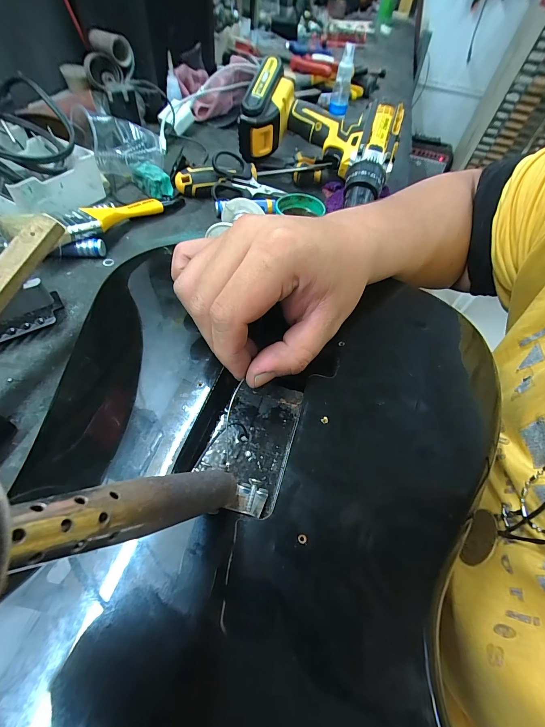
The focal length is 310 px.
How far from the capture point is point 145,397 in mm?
187

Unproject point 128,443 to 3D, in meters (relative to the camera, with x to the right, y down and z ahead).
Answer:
(-0.079, 0.044, 0.169)

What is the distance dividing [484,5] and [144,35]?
217.5 cm

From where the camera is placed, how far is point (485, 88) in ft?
5.809

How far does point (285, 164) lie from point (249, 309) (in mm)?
402

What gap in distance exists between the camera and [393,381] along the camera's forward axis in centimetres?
20.5

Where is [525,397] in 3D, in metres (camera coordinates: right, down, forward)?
(0.198, 0.027, 0.241)

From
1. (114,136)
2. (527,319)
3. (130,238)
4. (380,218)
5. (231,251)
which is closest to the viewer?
(231,251)

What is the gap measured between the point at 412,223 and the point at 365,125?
24.7cm

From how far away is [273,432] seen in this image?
0.653ft

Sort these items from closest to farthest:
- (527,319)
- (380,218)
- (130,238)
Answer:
(380,218) → (527,319) → (130,238)

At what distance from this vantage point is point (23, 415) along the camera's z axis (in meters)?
0.227

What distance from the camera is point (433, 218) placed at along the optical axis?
10.98 inches

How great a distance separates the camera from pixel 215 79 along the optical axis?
0.588 metres

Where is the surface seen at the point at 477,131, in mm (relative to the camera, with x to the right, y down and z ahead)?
(1167, -1322, 1755)

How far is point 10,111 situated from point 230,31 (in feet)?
2.277

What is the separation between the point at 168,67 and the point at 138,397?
2.014ft

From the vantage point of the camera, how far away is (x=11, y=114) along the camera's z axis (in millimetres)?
357

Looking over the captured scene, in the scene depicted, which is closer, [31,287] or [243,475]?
[243,475]

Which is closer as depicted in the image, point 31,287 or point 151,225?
point 31,287

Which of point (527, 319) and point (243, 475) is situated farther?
point (527, 319)

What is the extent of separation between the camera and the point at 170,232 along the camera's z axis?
1.206 ft
